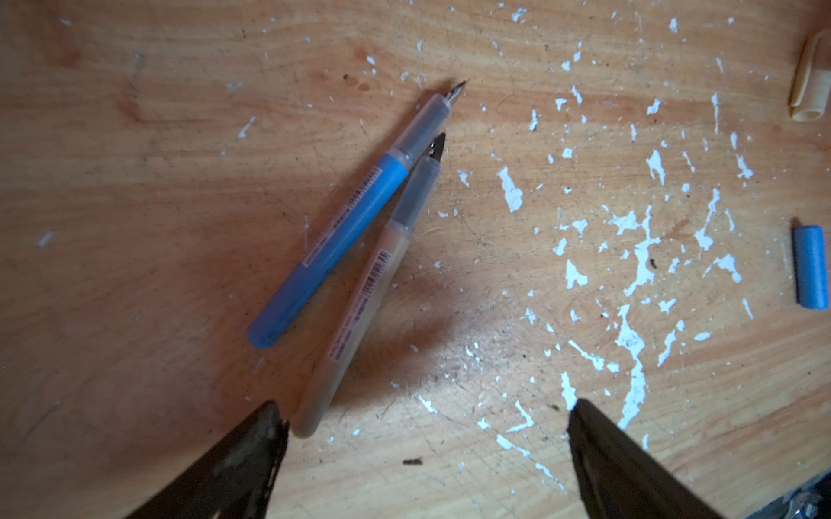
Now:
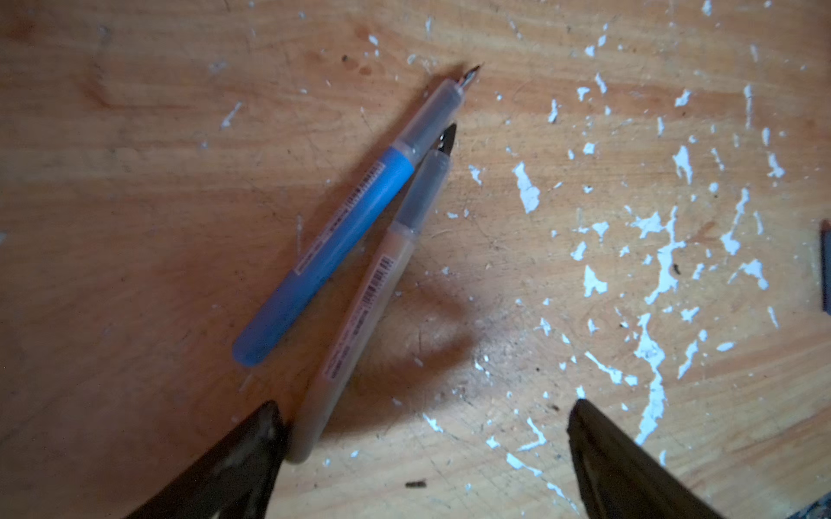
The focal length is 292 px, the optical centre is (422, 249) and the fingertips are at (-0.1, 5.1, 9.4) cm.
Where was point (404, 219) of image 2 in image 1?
[399, 218]
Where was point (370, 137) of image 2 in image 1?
[368, 145]
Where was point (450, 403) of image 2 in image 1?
[443, 387]
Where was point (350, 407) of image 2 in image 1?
[352, 388]
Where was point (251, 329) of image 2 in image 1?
[263, 317]
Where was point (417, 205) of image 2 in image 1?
[411, 205]
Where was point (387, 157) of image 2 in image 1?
[384, 163]
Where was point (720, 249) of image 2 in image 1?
[694, 245]
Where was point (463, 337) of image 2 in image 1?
[455, 326]
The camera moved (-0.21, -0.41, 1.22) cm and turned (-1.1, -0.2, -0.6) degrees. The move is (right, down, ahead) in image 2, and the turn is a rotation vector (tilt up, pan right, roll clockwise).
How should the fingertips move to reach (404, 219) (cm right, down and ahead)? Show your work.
In image 1: (399, 218)
Lens distortion: small
Corrected for the turn = (399, 218) rotated by (1.1, 0.2, 0.6) degrees = (400, 212)
Shift in y = 212 − 219 = -7 px, too small to triangulate
Depth ≈ 10.1 cm
Right of the camera = (x − centre x) × depth ÷ focal length = (404 − 422) × 10.1 ÷ 292 = -0.6 cm
Down from the camera = (y − centre y) × depth ÷ focal length = (219 − 249) × 10.1 ÷ 292 = -1.0 cm
From the fingertips = (right, down, depth) − fingertips = (-0.6, -1.0, 10.1) − (-0.1, 5.1, 9.4) = (-0.5, -6.1, 0.7) cm
Is that point where the fingertips would close? no
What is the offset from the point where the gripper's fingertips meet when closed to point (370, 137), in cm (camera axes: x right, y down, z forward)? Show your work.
In image 1: (368, 145)
Lens distortion: small
Corrected for the turn = (368, 145) rotated by (1.1, 0.2, 0.6) degrees = (370, 138)
Shift in y = 138 − 137 = 1 px, too small to triangulate
Depth ≈ 10.4 cm
Right of the camera ≈ -1.9 cm
Down from the camera ≈ -3.7 cm
From the fingertips = (right, down, depth) − fingertips = (-1.9, -3.7, 10.4) − (-0.1, 5.1, 9.4) = (-1.8, -8.8, 1.0) cm
Is that point where the fingertips would close? no
